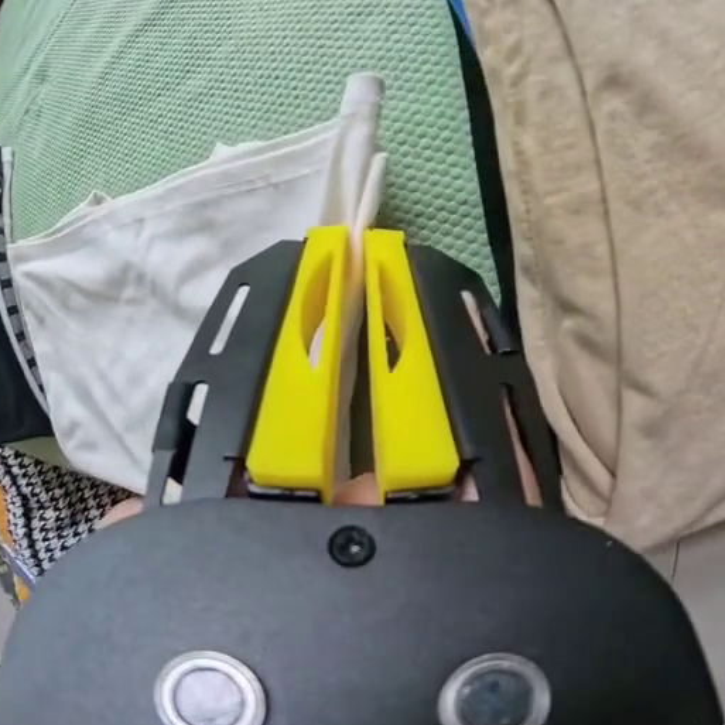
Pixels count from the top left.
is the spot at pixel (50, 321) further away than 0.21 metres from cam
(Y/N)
Y
